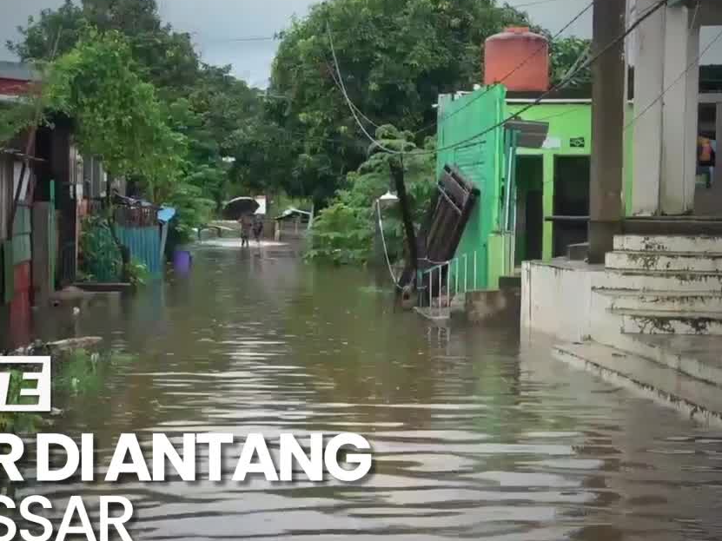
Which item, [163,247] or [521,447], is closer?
[521,447]

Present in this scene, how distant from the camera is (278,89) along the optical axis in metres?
47.7

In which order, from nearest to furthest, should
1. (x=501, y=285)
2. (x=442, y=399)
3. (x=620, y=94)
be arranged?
(x=442, y=399), (x=620, y=94), (x=501, y=285)

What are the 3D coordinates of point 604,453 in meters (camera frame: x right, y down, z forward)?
(1.70, 1.28, 9.88)

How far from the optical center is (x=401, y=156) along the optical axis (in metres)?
33.4

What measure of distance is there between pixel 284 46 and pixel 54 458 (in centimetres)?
3947

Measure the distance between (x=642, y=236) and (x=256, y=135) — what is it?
31.9 meters

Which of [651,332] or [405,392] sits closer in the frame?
[405,392]

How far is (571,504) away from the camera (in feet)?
26.8

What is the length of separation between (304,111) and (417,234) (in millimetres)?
15785

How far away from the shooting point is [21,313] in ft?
69.6

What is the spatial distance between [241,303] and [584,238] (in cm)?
770

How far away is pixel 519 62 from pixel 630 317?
13.5 meters

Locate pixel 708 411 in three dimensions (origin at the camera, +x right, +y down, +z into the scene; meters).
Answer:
(2.77, 1.12, 11.33)

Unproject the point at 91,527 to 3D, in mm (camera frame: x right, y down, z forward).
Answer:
(-1406, 1343, 7307)

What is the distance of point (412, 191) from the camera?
3329cm

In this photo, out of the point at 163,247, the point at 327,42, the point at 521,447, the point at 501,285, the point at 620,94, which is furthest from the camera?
the point at 327,42

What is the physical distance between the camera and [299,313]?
22880mm

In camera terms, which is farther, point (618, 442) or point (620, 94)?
point (620, 94)

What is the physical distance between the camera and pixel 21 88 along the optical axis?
1783 centimetres

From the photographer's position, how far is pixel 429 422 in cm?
1135

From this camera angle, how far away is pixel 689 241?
53.5 ft

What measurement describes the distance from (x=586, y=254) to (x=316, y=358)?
5620 mm
